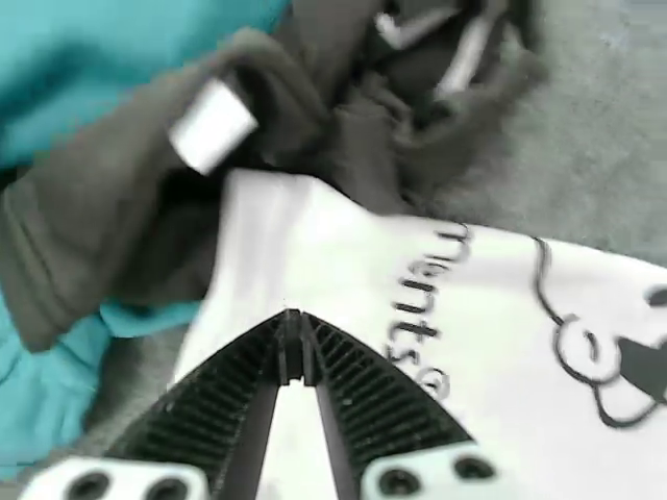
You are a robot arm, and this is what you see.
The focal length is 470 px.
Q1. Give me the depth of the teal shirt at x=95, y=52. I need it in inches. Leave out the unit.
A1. 4.6

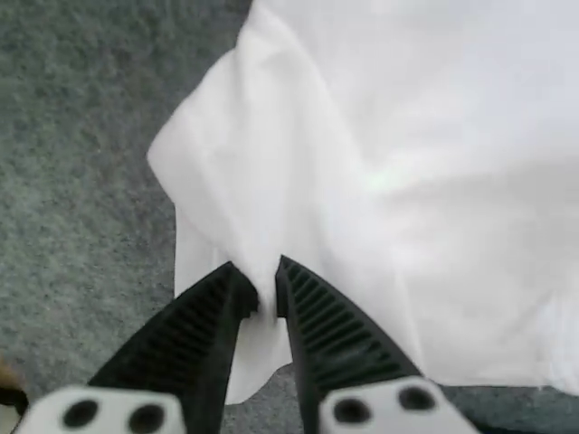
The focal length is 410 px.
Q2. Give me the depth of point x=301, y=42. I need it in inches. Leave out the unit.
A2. 4.5

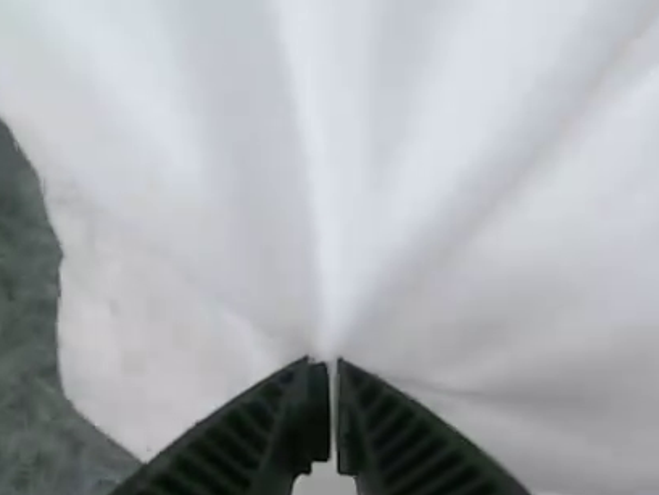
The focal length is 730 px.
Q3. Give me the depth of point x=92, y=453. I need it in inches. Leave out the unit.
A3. 6.2

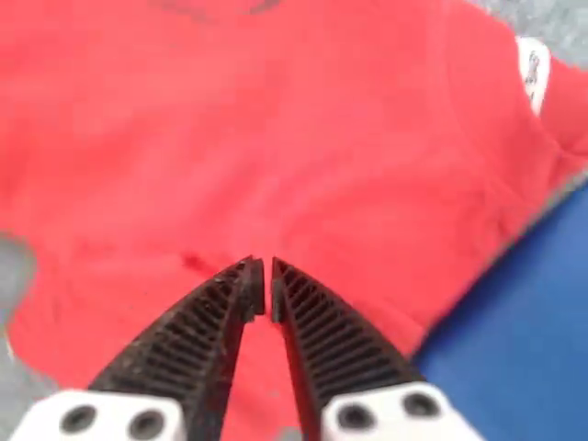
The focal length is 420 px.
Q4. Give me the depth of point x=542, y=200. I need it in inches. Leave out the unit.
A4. 6.7

